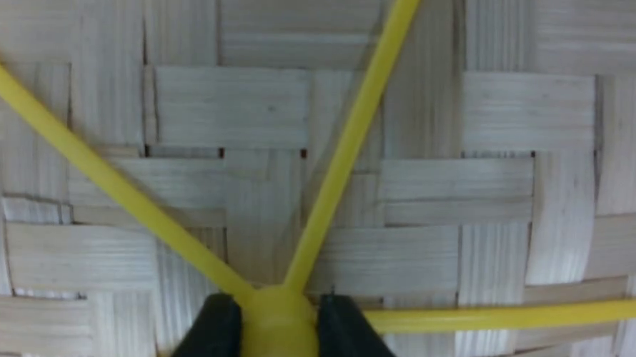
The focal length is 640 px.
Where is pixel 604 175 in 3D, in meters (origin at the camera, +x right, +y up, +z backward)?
(0.050, 0.001, -0.118)

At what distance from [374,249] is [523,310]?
0.030m

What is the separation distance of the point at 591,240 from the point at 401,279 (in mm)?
35

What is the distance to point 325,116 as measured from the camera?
109mm

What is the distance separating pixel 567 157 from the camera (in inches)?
4.57

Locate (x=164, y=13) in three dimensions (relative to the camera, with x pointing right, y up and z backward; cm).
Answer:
(-2.5, 2.7, -10.3)

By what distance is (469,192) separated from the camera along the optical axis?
11.5 cm

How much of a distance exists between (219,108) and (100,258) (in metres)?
0.033

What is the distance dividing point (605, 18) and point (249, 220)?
69 mm

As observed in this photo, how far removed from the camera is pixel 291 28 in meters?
0.106

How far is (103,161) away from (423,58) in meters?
0.056

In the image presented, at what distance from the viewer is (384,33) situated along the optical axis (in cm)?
10.7

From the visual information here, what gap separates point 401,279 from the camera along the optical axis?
117mm

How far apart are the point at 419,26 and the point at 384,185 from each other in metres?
0.027

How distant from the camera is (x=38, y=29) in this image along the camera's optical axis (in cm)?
10.3

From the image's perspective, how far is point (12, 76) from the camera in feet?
0.342

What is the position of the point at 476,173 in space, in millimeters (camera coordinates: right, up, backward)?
(27, 1, -115)

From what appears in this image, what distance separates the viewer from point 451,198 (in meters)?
0.115
